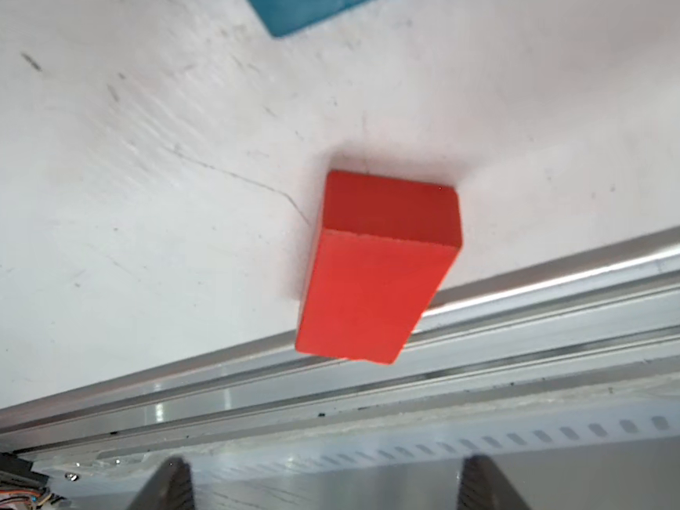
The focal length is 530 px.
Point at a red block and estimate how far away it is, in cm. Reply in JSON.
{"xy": [391, 223], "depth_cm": 11.1}
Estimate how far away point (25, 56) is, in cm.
10.0
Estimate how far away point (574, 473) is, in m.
0.258
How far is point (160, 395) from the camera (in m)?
0.238
